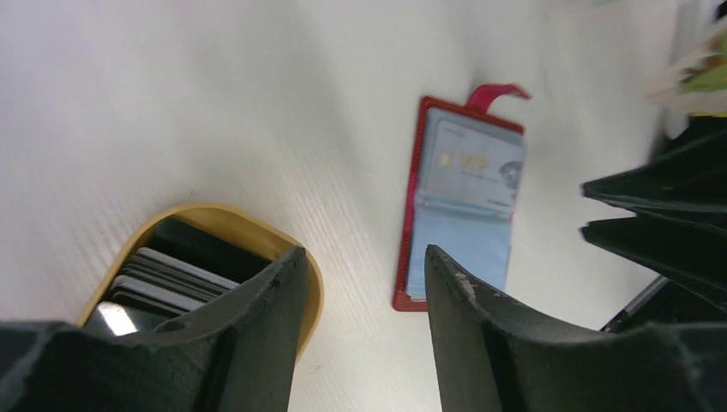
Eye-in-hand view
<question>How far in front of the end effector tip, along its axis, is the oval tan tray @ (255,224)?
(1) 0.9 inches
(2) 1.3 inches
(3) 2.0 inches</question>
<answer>3</answer>
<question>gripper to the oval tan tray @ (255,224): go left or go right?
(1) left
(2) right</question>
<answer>1</answer>
